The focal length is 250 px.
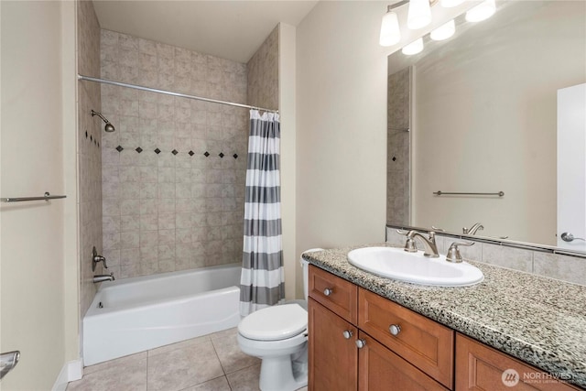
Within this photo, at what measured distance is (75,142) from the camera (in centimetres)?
162

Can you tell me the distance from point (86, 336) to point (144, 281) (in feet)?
2.61

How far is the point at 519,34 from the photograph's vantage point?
96 cm

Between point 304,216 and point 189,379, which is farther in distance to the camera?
point 304,216

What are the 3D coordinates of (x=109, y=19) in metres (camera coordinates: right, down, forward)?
(-1.66, -1.59, 2.29)

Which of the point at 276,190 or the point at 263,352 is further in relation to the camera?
the point at 276,190

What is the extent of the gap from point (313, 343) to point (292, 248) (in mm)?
1299

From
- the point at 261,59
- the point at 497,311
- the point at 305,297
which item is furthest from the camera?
the point at 261,59

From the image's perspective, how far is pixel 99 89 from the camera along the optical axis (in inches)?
92.9

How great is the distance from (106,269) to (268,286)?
63.9 inches

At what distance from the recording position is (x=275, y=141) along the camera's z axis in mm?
2275

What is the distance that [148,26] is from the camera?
2385 mm

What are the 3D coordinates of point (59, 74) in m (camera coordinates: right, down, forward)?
(-1.42, -0.74, 1.54)

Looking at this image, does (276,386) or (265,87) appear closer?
(276,386)

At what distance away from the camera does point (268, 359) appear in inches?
57.2

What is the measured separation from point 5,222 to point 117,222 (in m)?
1.74

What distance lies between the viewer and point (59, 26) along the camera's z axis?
153 cm

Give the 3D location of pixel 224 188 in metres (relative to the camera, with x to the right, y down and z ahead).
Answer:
(-0.82, -0.09, 3.02)

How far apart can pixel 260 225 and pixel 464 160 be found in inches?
61.7

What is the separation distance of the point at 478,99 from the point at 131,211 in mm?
2927

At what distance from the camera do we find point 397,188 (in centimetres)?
142

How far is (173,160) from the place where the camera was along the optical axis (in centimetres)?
276

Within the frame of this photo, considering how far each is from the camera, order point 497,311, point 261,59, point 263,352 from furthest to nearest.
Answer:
point 261,59
point 263,352
point 497,311
